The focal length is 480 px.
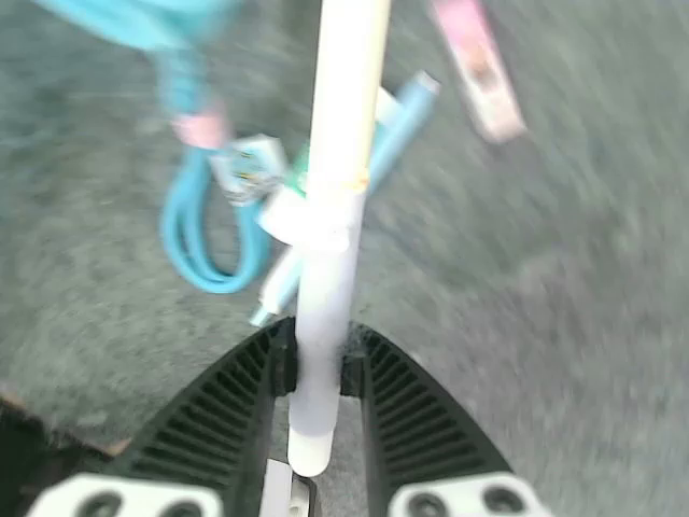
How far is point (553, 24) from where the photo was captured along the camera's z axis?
22.7 centimetres

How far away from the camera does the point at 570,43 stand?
0.753ft

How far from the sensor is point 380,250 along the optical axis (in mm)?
246

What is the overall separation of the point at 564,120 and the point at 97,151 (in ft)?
0.73

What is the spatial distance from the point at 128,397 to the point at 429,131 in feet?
0.68

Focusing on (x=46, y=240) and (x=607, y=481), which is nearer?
(x=46, y=240)

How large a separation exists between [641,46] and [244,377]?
0.789 ft

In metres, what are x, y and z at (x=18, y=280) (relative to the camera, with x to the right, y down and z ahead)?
(-0.166, 0.011, 0.240)

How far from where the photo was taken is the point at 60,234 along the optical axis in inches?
9.29

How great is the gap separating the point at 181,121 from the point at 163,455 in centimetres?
17.9

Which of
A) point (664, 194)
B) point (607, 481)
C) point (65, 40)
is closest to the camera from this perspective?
point (65, 40)

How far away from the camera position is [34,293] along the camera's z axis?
242 millimetres

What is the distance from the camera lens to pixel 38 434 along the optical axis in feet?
0.84

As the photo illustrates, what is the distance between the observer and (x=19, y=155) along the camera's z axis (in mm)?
226

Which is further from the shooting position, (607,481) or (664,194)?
(607,481)

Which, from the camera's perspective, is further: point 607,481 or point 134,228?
point 607,481

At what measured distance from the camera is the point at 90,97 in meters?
0.22

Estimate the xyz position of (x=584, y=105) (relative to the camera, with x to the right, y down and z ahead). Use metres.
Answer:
(0.111, -0.075, 0.236)

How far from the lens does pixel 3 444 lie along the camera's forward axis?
0.815 feet

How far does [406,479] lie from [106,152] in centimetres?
21.1

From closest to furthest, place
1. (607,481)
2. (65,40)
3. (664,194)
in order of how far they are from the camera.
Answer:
1. (65,40)
2. (664,194)
3. (607,481)

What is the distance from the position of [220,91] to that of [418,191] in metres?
0.10

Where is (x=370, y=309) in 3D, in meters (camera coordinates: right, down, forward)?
(0.008, 0.027, 0.253)
